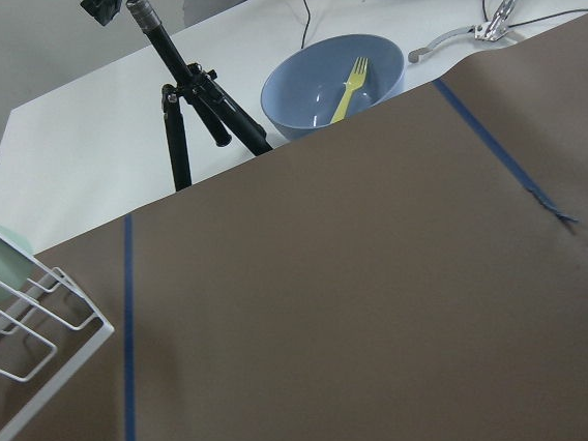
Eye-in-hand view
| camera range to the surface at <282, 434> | 0.356 m |
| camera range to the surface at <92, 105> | 1.022 m |
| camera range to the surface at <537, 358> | 0.327 m |
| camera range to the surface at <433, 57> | 0.749 m |
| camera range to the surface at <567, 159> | 0.420 m |
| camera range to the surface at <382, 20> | 0.856 m |
